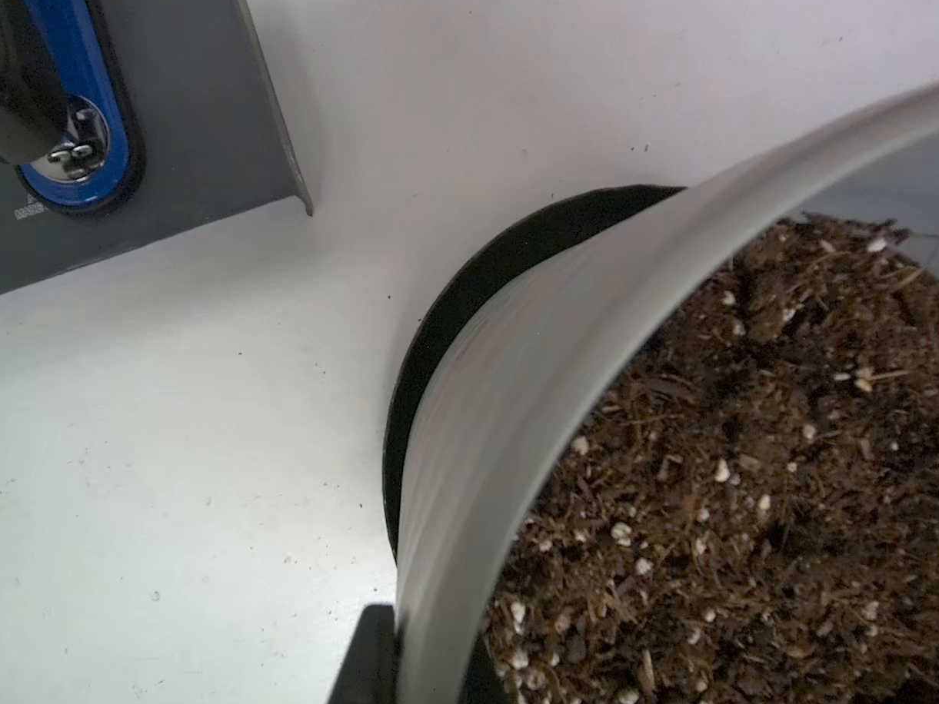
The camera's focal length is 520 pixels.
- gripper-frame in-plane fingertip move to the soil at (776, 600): right 10 centimeters, then down 4 centimeters
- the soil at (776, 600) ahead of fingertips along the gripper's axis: 3 centimeters
